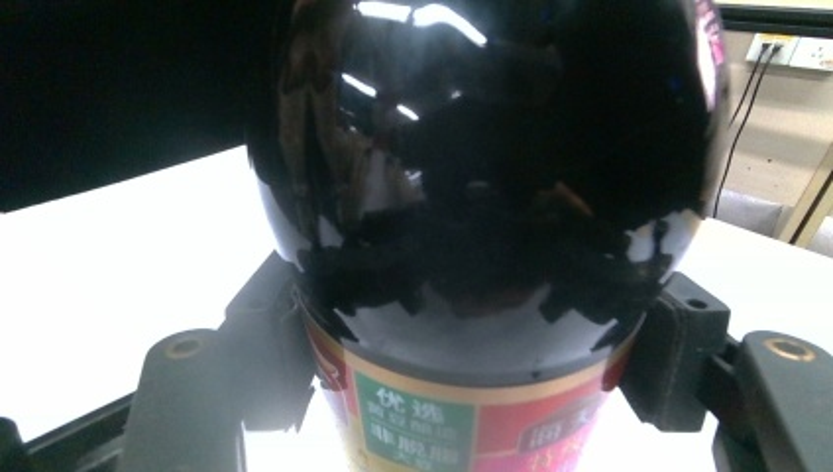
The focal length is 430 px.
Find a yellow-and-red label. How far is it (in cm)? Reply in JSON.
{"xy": [417, 425], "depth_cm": 6.3}
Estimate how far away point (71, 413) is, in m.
0.194
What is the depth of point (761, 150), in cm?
113.7
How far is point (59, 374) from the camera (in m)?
0.212
